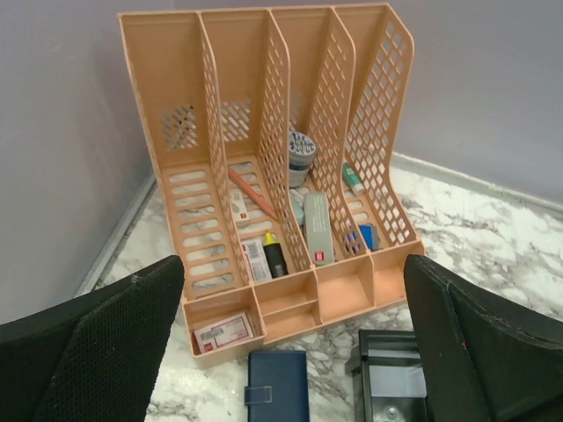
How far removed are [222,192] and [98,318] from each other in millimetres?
475

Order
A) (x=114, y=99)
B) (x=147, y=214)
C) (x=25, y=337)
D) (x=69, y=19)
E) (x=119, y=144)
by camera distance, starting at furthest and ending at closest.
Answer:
1. (x=147, y=214)
2. (x=119, y=144)
3. (x=114, y=99)
4. (x=69, y=19)
5. (x=25, y=337)

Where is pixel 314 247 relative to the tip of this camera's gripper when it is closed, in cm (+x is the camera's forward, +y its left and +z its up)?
(38.2, -4.2, -3.1)

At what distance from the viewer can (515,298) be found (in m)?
0.584

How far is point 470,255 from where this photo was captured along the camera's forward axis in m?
0.617

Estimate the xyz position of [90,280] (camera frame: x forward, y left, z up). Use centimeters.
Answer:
(54.9, 26.4, -9.6)

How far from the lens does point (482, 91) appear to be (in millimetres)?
563

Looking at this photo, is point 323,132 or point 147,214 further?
point 147,214

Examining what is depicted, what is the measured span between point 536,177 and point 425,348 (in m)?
0.697

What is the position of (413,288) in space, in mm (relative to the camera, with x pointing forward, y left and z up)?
(135, -48, -28)

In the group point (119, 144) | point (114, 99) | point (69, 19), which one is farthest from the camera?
point (119, 144)

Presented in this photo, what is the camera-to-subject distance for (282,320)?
20.09 inches

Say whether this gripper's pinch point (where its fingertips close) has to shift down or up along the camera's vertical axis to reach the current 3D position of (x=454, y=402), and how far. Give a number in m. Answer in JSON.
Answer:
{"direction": "down", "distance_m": 0.030}

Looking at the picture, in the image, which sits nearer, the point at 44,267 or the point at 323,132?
the point at 44,267

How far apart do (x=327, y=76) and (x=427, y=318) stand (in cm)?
44.5

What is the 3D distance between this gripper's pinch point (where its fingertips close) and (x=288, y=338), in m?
0.365

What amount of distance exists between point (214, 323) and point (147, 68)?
322 mm

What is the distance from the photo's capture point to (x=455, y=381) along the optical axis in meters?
0.096

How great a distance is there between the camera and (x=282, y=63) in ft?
1.404

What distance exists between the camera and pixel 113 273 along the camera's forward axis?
0.551 metres

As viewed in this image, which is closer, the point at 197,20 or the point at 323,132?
the point at 197,20

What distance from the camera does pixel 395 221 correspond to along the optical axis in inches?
22.52

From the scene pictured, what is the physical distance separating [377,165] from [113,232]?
1.352 ft

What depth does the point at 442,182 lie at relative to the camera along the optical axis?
0.692 m

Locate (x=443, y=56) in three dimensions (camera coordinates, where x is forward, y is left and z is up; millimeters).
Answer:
(538, -237, 225)

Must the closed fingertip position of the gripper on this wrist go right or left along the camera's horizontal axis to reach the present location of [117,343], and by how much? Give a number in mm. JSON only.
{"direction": "left", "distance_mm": 47}

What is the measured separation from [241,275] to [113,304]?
0.455 m
